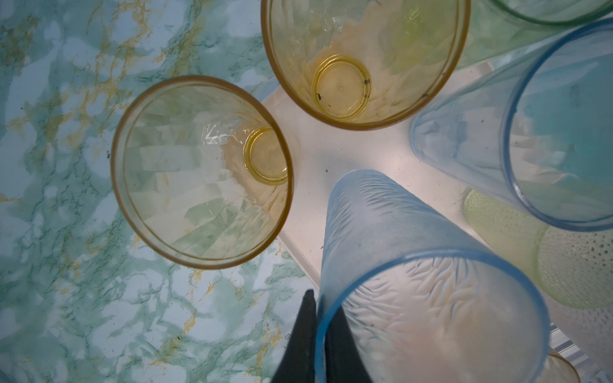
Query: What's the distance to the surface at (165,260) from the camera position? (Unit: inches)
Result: 10.2 inches
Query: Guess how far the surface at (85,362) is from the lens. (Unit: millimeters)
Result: 285 millimeters
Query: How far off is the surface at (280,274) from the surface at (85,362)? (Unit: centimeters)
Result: 28.9 centimeters
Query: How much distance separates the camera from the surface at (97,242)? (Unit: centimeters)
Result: 25.8 centimeters
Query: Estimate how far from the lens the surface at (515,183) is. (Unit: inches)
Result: 3.5 inches
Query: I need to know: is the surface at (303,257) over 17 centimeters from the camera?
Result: yep
